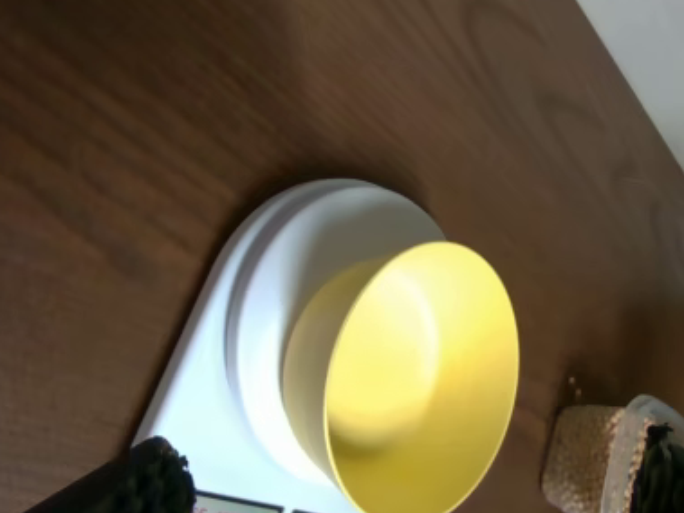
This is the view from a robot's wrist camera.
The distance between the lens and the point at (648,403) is 40.9 centimeters.
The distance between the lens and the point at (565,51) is 46.0 centimeters.
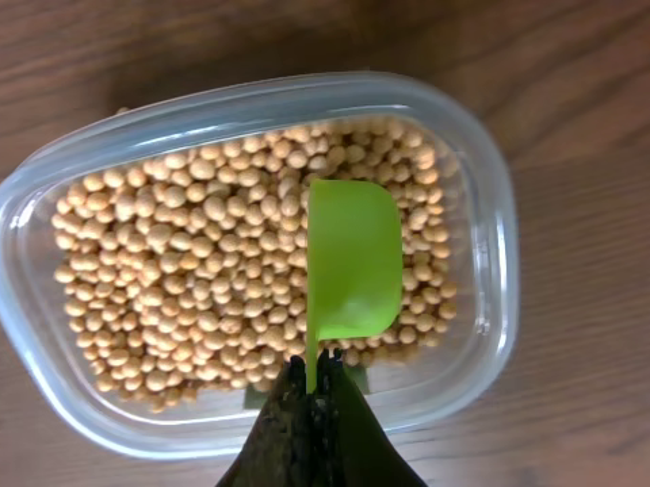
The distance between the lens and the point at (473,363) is 14.7 centimeters.
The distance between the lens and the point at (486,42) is 17.6 centimeters.
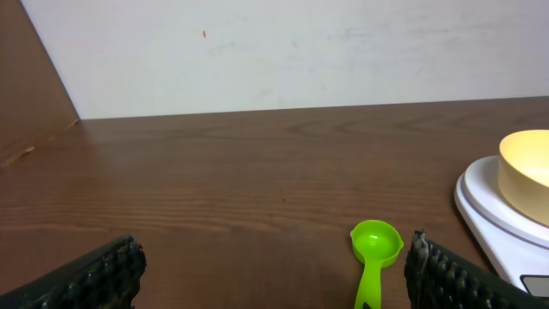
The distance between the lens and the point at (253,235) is 31.7 centimeters.
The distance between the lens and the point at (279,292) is 25.7 centimeters.
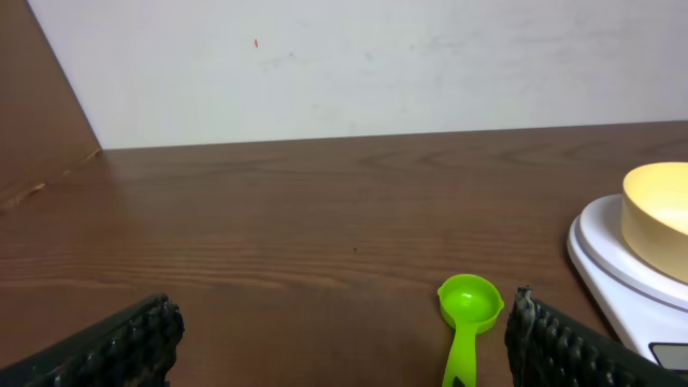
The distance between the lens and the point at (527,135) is 55.4 centimeters.
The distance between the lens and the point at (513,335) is 9.8 centimeters.
